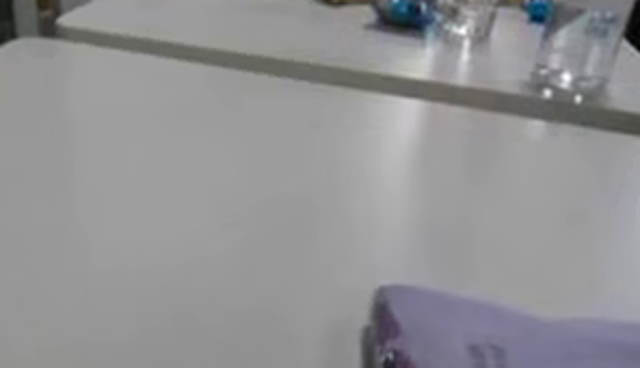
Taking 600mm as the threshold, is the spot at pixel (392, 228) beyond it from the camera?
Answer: No.
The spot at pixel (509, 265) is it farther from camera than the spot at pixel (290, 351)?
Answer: Yes.
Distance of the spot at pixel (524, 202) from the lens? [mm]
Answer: It's roughly 439mm from the lens.
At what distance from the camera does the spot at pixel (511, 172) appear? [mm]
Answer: I'd estimate 477mm.
